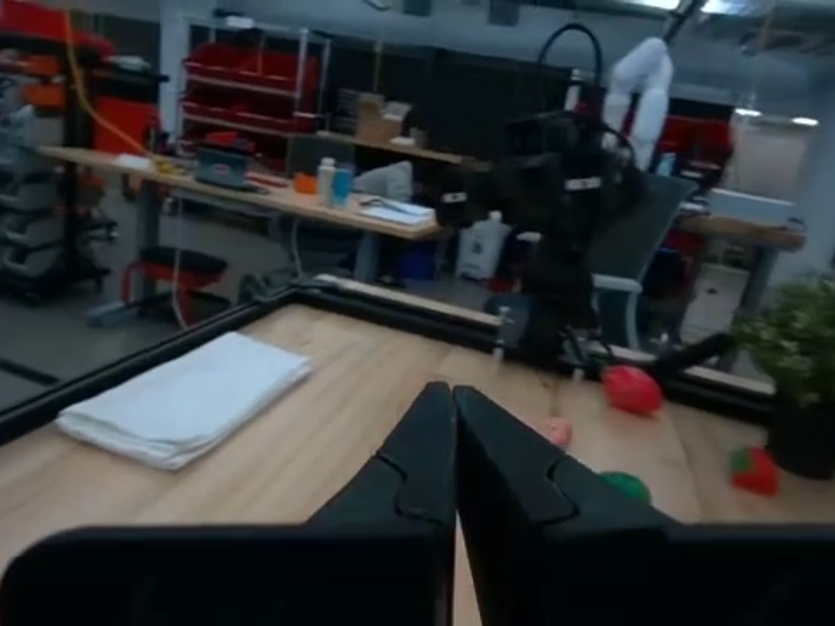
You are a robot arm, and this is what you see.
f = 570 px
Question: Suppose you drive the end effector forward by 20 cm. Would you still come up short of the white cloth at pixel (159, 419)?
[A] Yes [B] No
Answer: A

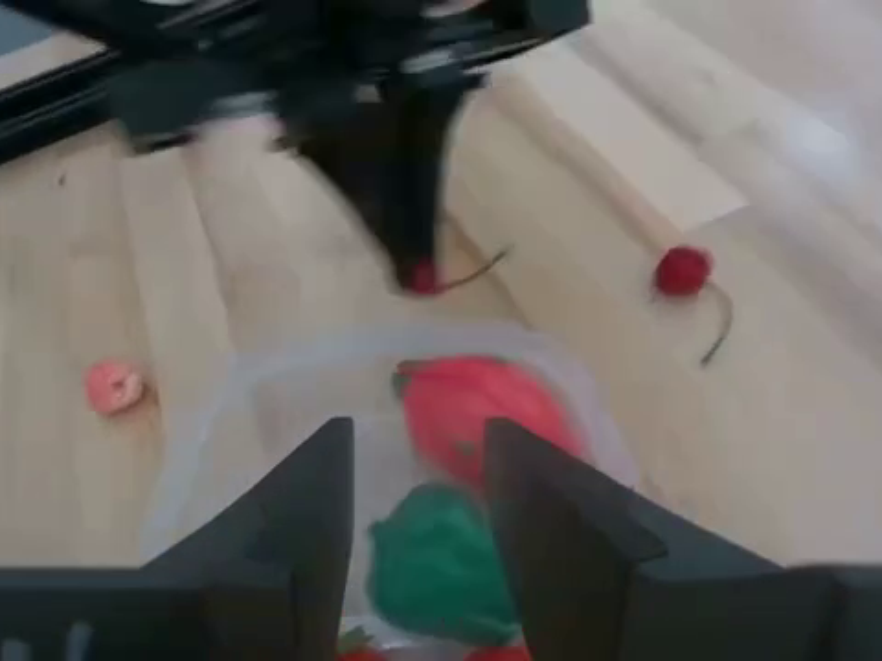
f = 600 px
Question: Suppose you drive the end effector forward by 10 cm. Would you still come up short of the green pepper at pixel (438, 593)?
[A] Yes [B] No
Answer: B

